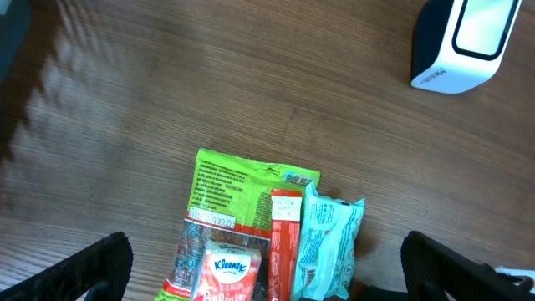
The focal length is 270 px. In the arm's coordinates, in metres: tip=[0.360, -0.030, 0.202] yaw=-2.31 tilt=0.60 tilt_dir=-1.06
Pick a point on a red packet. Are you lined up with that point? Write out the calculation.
Red packet: pixel (287, 199)
Where the gripper would land if it went straight down: (227, 203)
Error right in the image ≈ 0.062 m
Error up in the image ≈ 0.004 m
Image right, in the arm's axes = (cos(yaw), sin(yaw)) = (cos(-2.31), sin(-2.31)) = (-0.674, -0.739)
Image up, in the arm's axes = (-sin(yaw), cos(yaw)) = (0.739, -0.674)
Move = error right × image right + error up × image up = 0.062 × (-0.674, -0.739) + 0.004 × (0.739, -0.674) = (-0.039, -0.049) m
Goal = tip + move = (0.360, -0.030) + (-0.039, -0.049) = (0.321, -0.079) m
Distance to move = √((-0.039)² + (-0.049)²) = 0.063 m
Lined up (within 0.02 m)? 0.063 ≥ 0.02, so no
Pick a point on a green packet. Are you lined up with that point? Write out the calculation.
Green packet: pixel (235, 180)
Where the gripper would land if it went straight down: (227, 203)
Error right in the image ≈ 0.008 m
Error up in the image ≈ 0.024 m
Image right, in the arm's axes = (cos(yaw), sin(yaw)) = (cos(-2.31), sin(-2.31)) = (-0.674, -0.739)
Image up, in the arm's axes = (-sin(yaw), cos(yaw)) = (0.739, -0.674)
Move = error right × image right + error up × image up = 0.008 × (-0.674, -0.739) + 0.024 × (0.739, -0.674) = (0.012, -0.022) m
Goal = tip + move = (0.360, -0.030) + (0.012, -0.022) = (0.372, -0.052) m
Distance to move = √(0.012² + (-0.022)²) = 0.025 m
Lined up (within 0.02 m)? 0.025 ≥ 0.02, so no
